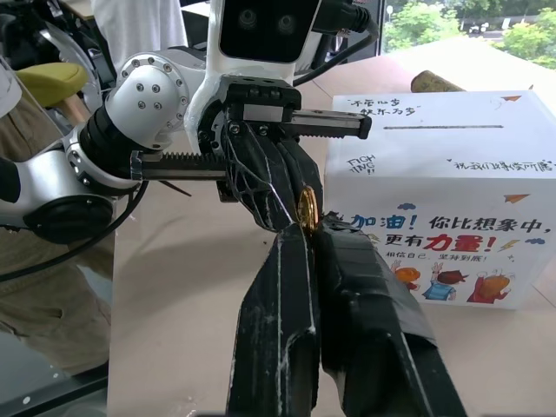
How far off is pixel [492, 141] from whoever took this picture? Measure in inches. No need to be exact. The camera is 10 in from pixel [492, 141].
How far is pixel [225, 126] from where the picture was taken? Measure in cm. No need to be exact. It's roughly 16 cm from the lens.
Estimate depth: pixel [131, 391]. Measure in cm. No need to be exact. Roughly 29 cm.
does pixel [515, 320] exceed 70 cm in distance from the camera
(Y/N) N
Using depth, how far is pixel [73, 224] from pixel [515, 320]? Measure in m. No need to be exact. About 0.39 m apart.
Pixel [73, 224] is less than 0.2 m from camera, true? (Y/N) N
